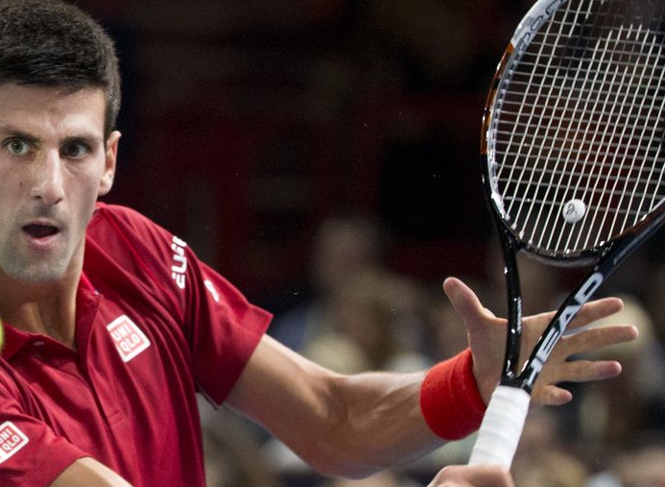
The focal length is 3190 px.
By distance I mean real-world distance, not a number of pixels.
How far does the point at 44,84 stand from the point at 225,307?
1172 millimetres

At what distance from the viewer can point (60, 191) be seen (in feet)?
19.6

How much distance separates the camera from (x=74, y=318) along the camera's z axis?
650 cm

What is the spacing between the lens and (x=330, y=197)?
16.8m

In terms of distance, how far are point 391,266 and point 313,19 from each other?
426 cm

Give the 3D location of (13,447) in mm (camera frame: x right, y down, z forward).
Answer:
(-582, 372, 5831)

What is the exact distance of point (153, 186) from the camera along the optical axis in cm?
1570

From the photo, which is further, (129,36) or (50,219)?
(129,36)

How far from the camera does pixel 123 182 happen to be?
611 inches

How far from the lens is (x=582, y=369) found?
20.6ft

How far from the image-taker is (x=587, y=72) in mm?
7319

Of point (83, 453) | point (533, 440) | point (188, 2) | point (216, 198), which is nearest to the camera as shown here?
point (83, 453)

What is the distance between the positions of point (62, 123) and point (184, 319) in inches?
38.9

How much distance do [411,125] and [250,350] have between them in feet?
29.5

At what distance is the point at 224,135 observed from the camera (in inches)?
642

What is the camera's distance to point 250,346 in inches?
277

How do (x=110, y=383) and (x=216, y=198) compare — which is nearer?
(x=110, y=383)

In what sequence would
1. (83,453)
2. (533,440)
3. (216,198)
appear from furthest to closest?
(216,198) → (533,440) → (83,453)

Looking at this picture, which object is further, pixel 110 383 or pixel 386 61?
pixel 386 61

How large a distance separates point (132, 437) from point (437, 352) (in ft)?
24.5

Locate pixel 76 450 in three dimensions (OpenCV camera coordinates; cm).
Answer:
(-47, 38, 586)

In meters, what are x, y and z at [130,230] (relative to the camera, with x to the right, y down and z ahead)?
(-0.44, -0.03, 6.94)

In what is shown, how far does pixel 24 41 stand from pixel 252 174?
37.8 ft
